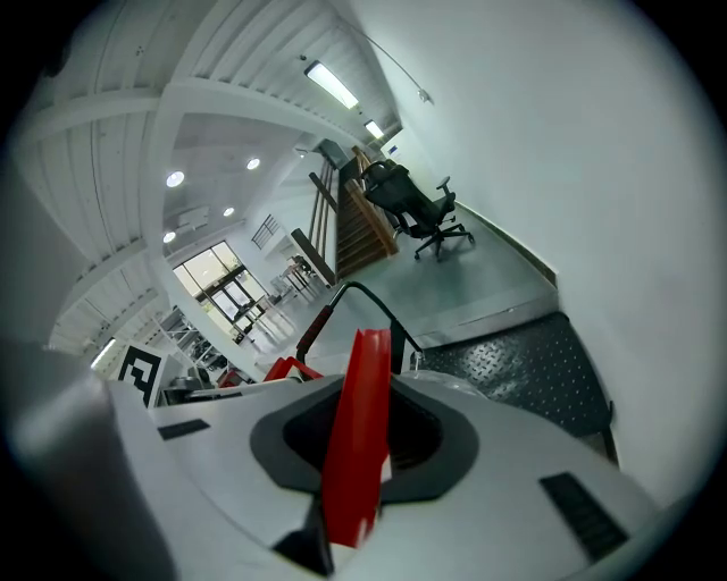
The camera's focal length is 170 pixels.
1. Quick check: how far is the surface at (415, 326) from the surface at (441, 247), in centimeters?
113.3 cm.
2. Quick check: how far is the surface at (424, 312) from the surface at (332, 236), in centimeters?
332.8 cm.
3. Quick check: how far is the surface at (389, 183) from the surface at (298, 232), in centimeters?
229.5 cm.
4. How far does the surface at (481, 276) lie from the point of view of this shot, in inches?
42.4 in.
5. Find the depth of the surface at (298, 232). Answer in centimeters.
297.6 cm.
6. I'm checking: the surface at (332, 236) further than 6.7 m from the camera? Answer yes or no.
No.
